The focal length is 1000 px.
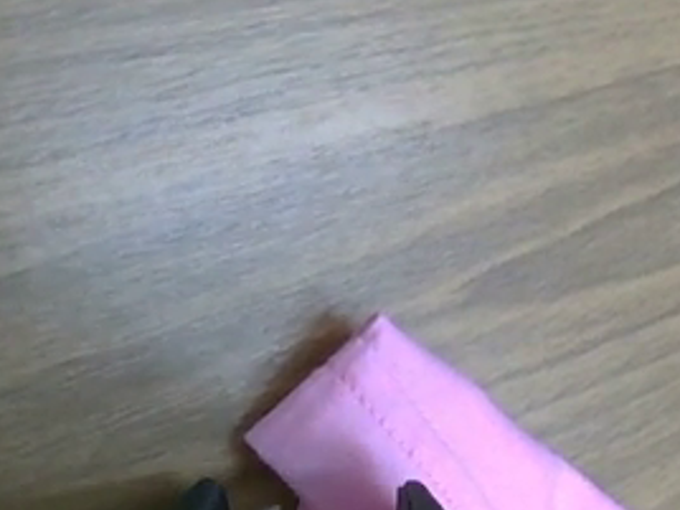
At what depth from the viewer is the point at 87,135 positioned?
5.48 inches

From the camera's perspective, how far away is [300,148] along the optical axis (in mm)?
156

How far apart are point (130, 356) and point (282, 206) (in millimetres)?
33

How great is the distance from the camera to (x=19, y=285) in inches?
5.32

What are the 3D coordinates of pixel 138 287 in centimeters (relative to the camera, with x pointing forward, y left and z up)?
(14.4, 2.9, -0.5)

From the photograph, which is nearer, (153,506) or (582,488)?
(153,506)

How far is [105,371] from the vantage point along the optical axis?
0.464ft

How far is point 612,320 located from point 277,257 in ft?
0.24

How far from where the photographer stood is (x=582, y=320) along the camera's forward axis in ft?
0.62

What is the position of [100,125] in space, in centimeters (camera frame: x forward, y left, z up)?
(14.0, 3.3, 1.7)

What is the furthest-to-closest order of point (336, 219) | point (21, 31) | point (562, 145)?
1. point (562, 145)
2. point (336, 219)
3. point (21, 31)

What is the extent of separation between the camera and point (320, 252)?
0.16 m

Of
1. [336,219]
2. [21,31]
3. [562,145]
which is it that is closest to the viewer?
[21,31]

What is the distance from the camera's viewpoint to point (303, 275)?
0.16 m

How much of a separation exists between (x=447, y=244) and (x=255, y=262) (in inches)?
1.43

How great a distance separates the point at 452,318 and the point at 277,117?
4.7 cm

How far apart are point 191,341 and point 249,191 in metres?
0.02

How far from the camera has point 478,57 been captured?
6.79 inches

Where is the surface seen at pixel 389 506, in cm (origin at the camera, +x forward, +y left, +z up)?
(16.1, -0.8, -4.2)

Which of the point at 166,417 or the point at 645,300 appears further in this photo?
the point at 645,300

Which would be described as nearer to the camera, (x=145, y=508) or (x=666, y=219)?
(x=145, y=508)

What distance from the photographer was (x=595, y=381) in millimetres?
191
